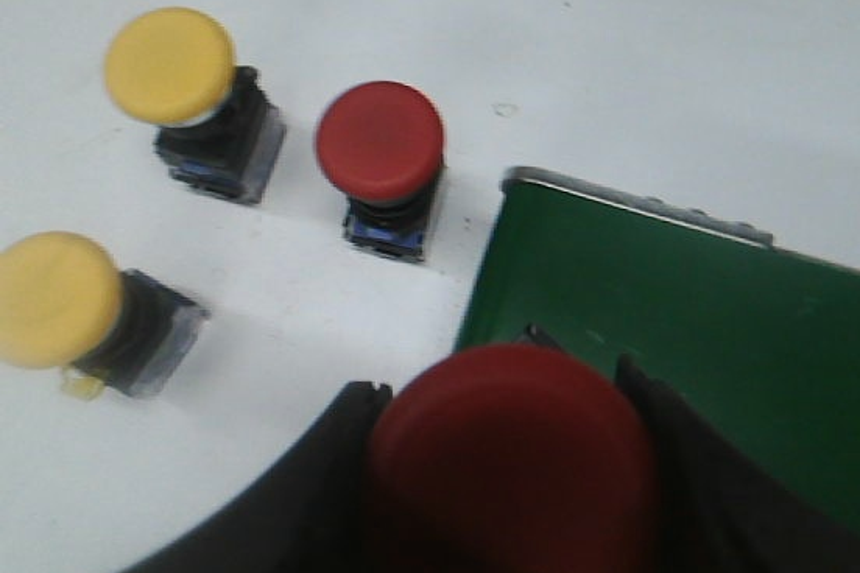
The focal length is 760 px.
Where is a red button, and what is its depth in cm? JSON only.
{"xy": [513, 495], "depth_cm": 9.5}
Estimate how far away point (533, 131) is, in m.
0.31
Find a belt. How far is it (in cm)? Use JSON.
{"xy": [748, 386], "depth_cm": 21.2}
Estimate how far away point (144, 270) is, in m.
0.29
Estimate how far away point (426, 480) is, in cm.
9.6
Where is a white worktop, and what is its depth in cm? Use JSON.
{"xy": [655, 58], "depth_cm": 31.7}
